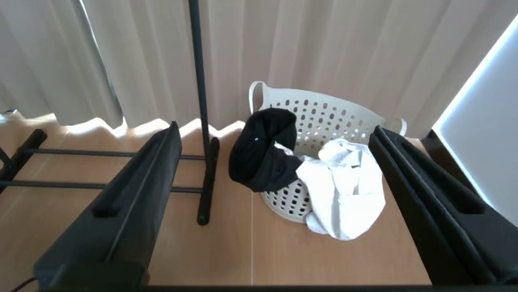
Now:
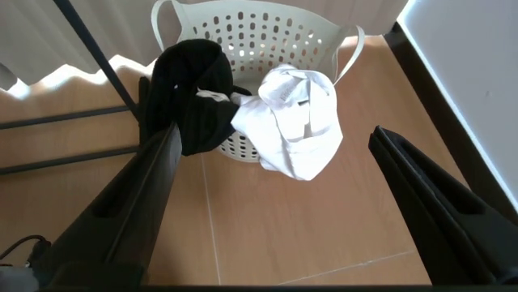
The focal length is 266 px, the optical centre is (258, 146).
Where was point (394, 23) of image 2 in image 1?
[430, 131]
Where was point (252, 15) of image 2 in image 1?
[315, 103]
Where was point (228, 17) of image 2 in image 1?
[296, 102]
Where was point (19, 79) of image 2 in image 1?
[124, 123]
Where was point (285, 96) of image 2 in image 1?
[340, 159]
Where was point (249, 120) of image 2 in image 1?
[311, 172]
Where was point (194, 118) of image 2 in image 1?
[270, 162]
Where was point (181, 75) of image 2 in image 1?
[261, 132]
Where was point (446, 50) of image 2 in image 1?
[479, 156]
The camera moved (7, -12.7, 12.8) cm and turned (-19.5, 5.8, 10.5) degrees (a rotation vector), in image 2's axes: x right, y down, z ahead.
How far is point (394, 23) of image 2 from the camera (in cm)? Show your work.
Same point in image 1: (430, 131)
Lens distortion: small
Corrected for the turn = (430, 131) rotated by (19.5, -5.8, -10.5) degrees = (395, 8)
Shift in y = 8 - 23 = -15 px
Pixels from centre = 8 - 146 = -138 px
Depth = (focal length · move down - pixels from centre · move ahead) / shift = (266 · (-12.7) - (-138) · 12.8) / (-15) = (-3378.2 - (-1766.4)) / (-15) = -1611.8 / (-15) = 107.5 cm
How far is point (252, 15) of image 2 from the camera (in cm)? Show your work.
Same point in image 1: (315, 103)
Lens distortion: small
Corrected for the turn = (315, 103) rotated by (19.5, -5.8, -10.5) degrees = (274, -6)
Shift in x = 274 - 252 = 22 px
Pixels from centre = 274 - 258 = 16 px
Depth = (focal length · move right - pixels from centre · move ahead) / shift = (266 · 7 - 16 · 12.8) / 22 = (1862 - 204.8) / 22 = 1657.2 / 22 = 75.3 cm
